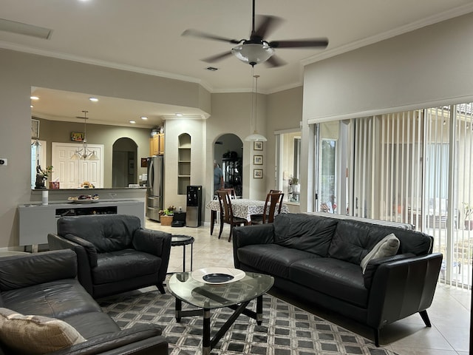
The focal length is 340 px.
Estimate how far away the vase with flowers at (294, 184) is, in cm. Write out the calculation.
Edge pixels: (294, 176), (294, 192)
True size: about 36.9 cm
Apparent size = 192 - 176 = 16 px
Depth = focal length * true size / apparent size = 340 * 36.9 / 16 = 784.1 cm
